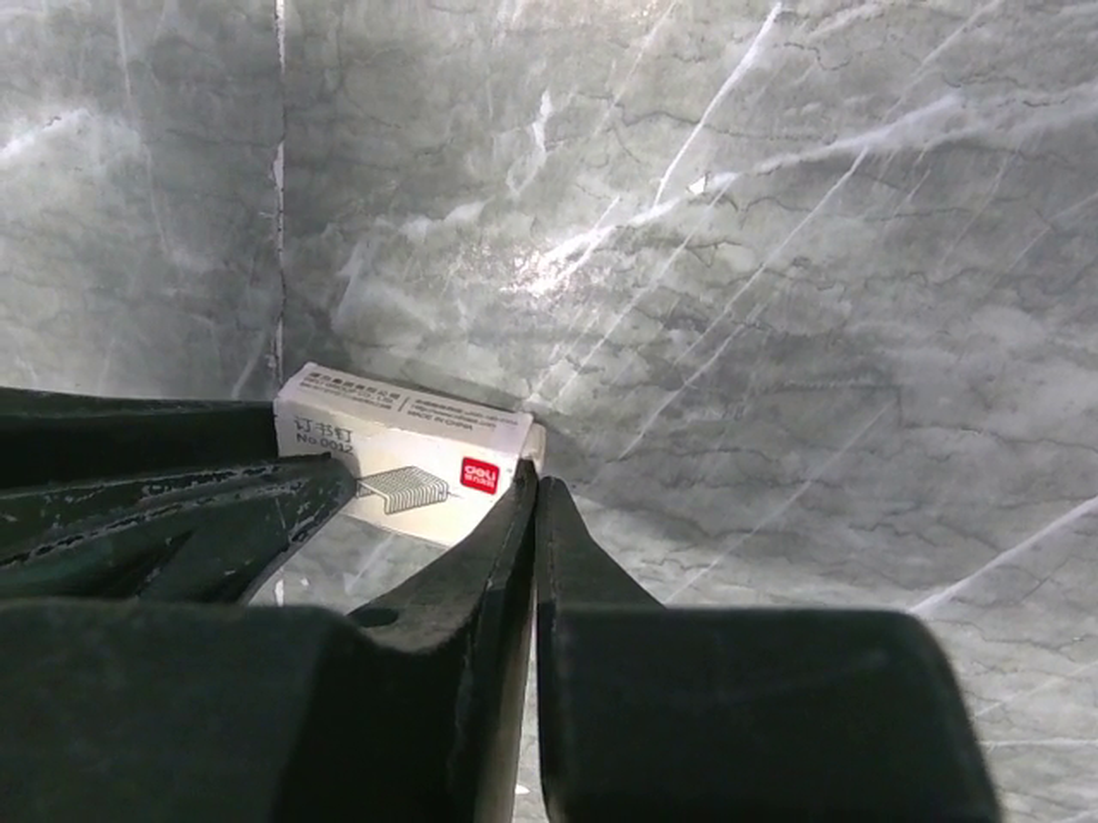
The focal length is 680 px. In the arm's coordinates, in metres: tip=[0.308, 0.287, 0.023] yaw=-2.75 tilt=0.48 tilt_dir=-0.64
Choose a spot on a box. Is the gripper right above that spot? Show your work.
Box: at (433, 458)
Where the gripper would land: (549, 469)
Error right in the image ≈ -0.021 m
Error up in the image ≈ 0.010 m
Image right, in the arm's axes = (cos(yaw), sin(yaw)) = (cos(-2.75), sin(-2.75)) = (-0.924, -0.382)
Image up, in the arm's axes = (-sin(yaw), cos(yaw)) = (0.382, -0.924)
Move = error right × image right + error up × image up = -0.021 × (-0.924, -0.382) + 0.010 × (0.382, -0.924) = (0.023, -0.001) m
Target = tip + move = (0.308, 0.287) + (0.023, -0.001) = (0.331, 0.286) m
Distance to move = √(0.023² + (-0.001)²) = 0.023 m
Lined up (within 0.02 m)? 0.023 ≥ 0.02, so no
